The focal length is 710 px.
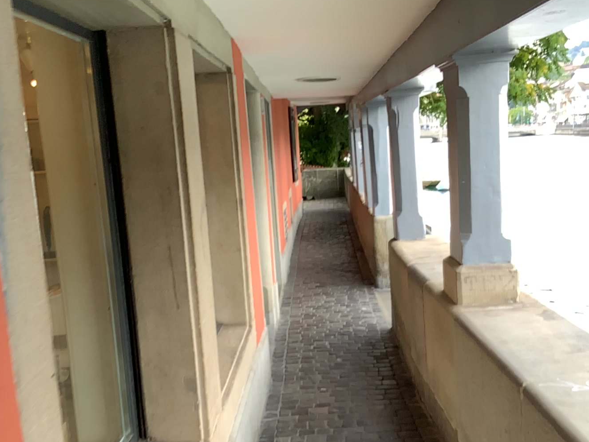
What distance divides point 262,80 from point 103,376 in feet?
9.71

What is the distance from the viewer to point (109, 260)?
2378mm

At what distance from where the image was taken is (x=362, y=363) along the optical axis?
4.78 meters

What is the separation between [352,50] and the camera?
4.61 meters

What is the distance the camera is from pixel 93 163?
2.36m

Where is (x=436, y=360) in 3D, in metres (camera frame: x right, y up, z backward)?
(0.74, -0.72, -3.66)

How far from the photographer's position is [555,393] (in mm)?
2054

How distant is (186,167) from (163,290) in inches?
16.3

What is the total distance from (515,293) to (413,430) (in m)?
0.92

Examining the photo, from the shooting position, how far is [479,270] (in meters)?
3.26

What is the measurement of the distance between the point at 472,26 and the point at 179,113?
4.09 feet

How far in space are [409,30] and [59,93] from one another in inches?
87.2

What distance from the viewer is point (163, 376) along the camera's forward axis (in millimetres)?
2402

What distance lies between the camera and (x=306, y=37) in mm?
4065

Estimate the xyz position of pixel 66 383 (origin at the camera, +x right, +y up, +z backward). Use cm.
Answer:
(-75, -53, -234)

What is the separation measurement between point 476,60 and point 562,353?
4.66ft

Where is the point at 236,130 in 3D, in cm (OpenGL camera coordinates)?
(-31, 49, -389)

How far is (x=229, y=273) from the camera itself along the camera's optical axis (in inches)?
153
